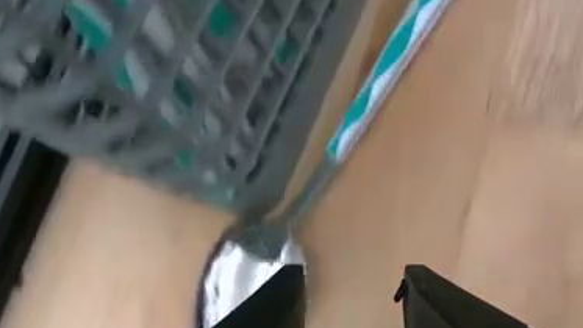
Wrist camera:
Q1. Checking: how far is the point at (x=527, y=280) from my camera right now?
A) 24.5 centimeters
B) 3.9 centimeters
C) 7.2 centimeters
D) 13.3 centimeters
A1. D

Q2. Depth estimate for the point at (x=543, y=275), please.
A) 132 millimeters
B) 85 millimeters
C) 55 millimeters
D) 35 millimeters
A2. A

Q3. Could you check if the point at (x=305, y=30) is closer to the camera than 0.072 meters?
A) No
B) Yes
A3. A

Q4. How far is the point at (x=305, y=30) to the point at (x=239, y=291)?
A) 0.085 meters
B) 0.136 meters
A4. A

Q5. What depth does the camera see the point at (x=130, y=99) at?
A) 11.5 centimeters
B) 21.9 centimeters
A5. A

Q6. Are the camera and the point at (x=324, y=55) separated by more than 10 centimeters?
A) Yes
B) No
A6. A

